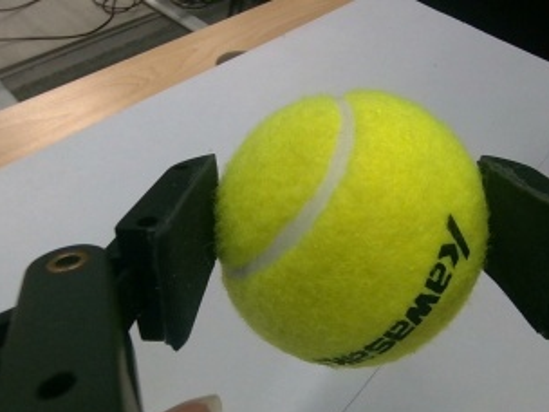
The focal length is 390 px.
<question>the tennis ball how wide
(Unit: cm) Just the number.</question>
<answer>6.5</answer>
